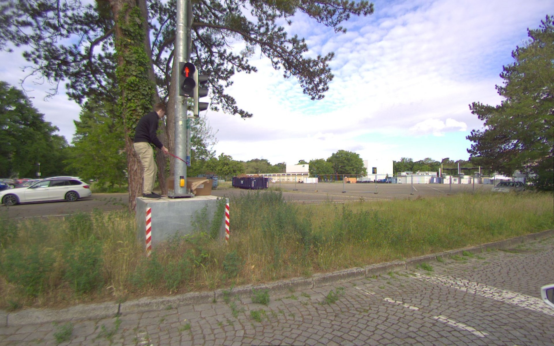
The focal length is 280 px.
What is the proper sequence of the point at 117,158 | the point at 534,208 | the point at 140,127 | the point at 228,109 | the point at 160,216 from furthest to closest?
the point at 117,158, the point at 228,109, the point at 534,208, the point at 140,127, the point at 160,216

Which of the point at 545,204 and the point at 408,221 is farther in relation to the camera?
the point at 545,204

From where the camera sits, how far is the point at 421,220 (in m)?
8.60

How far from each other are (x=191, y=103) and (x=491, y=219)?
917 cm

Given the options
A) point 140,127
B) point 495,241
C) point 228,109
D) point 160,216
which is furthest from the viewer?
point 228,109

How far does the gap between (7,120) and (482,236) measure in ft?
333

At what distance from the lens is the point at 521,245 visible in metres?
7.08

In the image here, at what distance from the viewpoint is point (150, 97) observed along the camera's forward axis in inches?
313

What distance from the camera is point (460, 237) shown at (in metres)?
6.90

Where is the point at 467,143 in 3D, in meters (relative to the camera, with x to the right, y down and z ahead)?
(22.94, -3.72, 34.57)

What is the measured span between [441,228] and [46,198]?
20.5 meters

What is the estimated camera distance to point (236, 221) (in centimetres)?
704

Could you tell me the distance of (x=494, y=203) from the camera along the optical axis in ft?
33.0

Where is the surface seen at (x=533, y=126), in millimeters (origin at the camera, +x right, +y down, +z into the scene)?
(21001, -3887, 23503)

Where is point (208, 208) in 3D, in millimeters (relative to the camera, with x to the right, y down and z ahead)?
(-1268, 566, 5084)

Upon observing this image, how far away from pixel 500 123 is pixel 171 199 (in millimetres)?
32231

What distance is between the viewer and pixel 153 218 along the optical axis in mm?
4518

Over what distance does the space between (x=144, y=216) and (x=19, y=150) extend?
97450 millimetres

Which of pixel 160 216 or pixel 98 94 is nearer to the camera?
pixel 160 216

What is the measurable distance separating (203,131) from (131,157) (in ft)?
83.7

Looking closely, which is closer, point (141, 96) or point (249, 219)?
point (249, 219)

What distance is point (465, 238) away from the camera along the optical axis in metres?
6.96

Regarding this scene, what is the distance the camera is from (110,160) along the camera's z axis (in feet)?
82.4
